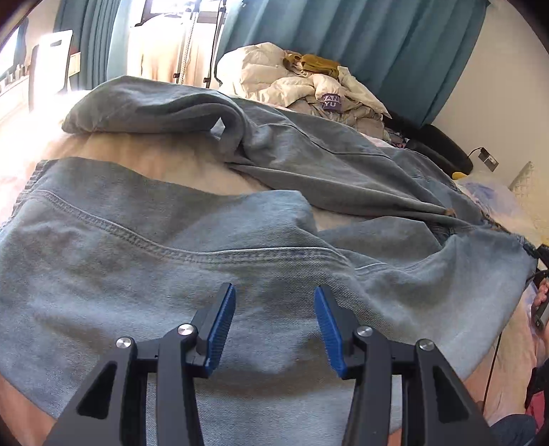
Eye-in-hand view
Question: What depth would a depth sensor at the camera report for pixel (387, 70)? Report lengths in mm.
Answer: about 1051 mm

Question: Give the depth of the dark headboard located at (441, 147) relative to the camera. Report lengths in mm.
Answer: about 1217 mm

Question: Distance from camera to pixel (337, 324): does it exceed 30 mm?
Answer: yes

